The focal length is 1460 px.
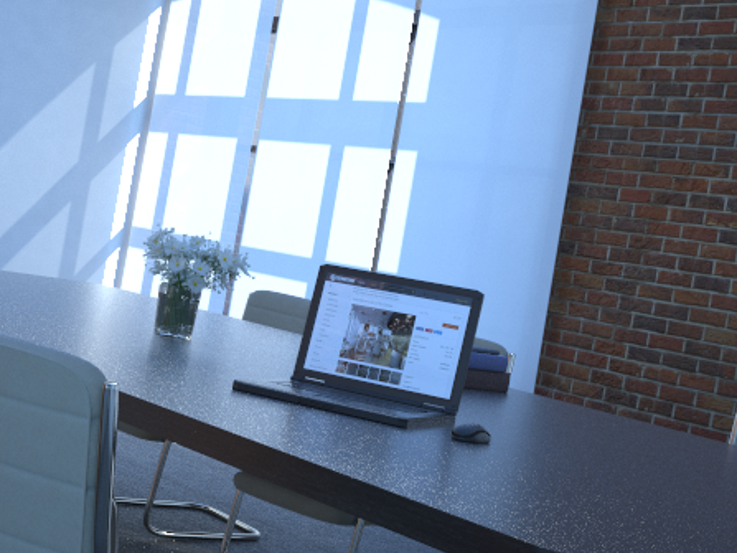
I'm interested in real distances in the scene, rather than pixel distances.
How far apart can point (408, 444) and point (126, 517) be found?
10.5 feet

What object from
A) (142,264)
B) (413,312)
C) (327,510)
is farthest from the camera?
(142,264)

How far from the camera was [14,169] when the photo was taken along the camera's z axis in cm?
898

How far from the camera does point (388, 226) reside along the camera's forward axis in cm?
743

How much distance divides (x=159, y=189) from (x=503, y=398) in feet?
18.4

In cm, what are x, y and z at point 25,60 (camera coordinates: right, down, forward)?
(-213, -134, 893)

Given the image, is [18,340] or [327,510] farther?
[327,510]

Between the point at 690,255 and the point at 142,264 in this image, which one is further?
the point at 142,264

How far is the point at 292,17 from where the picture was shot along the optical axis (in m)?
8.32

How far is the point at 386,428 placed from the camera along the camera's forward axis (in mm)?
2772

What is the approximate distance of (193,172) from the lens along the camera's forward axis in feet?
29.3

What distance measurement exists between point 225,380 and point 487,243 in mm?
3846

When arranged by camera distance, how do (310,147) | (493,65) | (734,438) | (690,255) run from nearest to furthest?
(734,438), (690,255), (493,65), (310,147)

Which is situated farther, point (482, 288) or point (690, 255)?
point (482, 288)

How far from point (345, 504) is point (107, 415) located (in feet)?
1.22

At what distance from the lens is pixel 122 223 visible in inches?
374

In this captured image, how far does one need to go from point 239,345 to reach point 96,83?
544 cm

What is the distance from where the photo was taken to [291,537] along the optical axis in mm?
5744

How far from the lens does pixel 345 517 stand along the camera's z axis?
428 centimetres

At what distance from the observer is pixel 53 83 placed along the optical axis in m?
9.07

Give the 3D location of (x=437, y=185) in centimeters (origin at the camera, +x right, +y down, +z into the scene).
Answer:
(34, -45, 718)

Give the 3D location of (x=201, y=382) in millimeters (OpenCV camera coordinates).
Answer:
(-344, 217, 3016)

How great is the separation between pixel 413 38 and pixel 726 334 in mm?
3164
